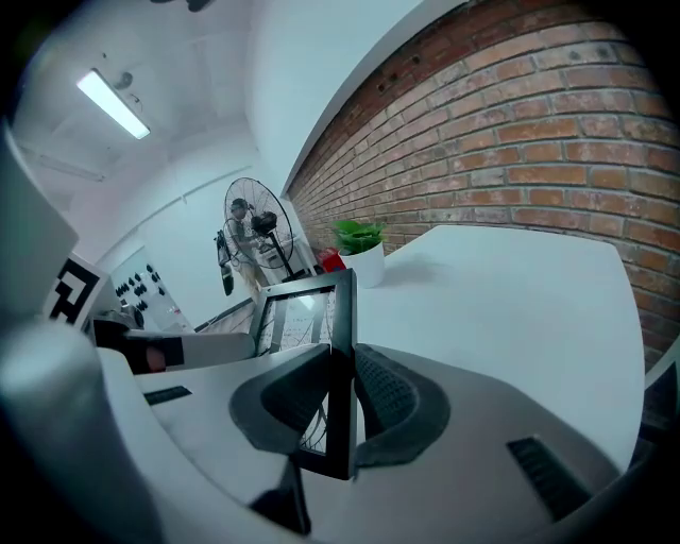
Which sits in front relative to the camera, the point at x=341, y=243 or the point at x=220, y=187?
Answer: the point at x=341, y=243
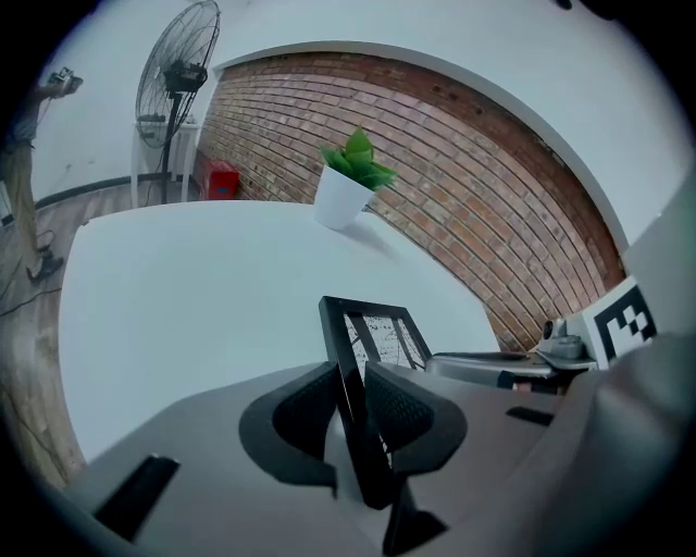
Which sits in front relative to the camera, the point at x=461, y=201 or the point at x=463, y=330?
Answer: the point at x=463, y=330
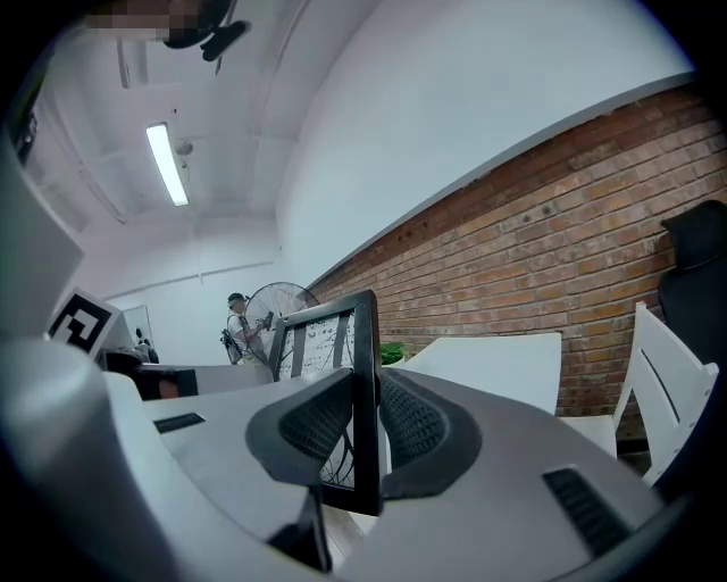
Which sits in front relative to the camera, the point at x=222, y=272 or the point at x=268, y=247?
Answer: the point at x=222, y=272
